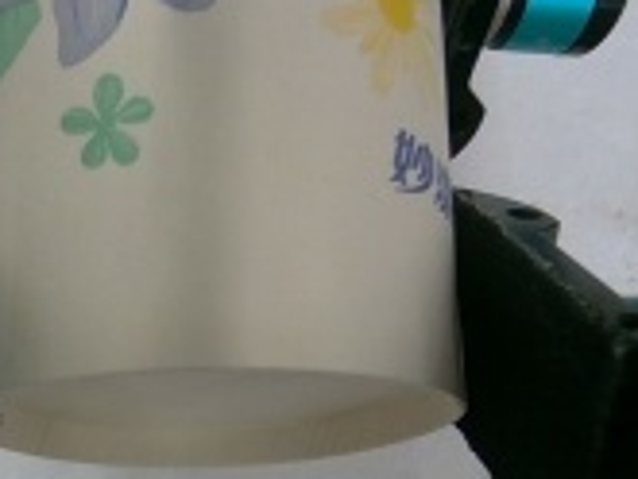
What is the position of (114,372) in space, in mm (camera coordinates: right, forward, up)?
(-17, 67, -11)

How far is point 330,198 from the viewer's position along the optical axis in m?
0.074

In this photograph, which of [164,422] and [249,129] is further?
[164,422]

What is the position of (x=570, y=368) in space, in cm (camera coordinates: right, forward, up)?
(2.1, 7.9, -1.1)

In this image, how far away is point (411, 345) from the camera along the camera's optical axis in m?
0.078

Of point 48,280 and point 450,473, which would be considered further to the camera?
point 450,473

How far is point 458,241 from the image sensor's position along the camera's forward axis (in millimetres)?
94

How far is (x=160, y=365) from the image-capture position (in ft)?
0.217

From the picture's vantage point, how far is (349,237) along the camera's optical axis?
0.074 metres

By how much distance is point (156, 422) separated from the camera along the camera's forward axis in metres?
0.093

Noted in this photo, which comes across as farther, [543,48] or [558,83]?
[558,83]

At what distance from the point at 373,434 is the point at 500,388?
0.018m

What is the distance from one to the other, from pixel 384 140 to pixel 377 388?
2.3 centimetres

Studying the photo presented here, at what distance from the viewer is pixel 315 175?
7.3 centimetres

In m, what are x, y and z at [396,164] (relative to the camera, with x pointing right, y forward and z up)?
(0.006, 0.080, 0.007)

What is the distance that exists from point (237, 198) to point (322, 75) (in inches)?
0.54

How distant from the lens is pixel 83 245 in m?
0.069

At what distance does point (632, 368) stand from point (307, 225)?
1.12 inches

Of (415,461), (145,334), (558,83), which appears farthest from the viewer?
(558,83)

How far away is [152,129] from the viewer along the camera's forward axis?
7.0 centimetres

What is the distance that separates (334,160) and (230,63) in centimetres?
1.2

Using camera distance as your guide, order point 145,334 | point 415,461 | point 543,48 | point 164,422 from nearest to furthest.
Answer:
point 145,334 → point 164,422 → point 543,48 → point 415,461

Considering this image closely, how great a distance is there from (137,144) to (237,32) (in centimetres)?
1.3
